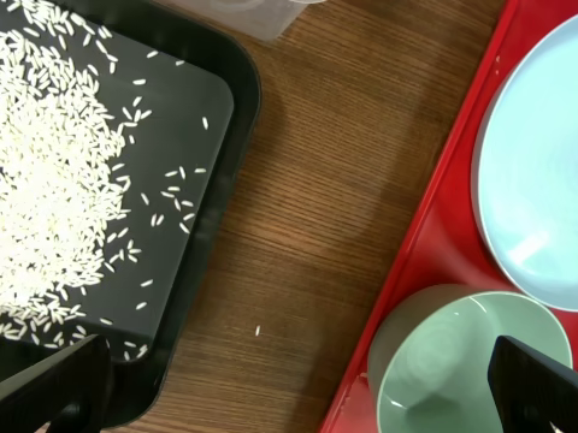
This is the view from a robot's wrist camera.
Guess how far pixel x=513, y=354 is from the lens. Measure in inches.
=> about 3.3 in
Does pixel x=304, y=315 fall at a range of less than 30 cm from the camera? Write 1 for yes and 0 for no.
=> 1
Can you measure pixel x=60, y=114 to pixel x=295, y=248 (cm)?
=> about 13.5 cm
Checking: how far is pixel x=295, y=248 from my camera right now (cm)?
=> about 22.4 cm
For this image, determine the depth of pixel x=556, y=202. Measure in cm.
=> about 24.2 cm
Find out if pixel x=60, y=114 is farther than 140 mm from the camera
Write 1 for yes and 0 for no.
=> 1
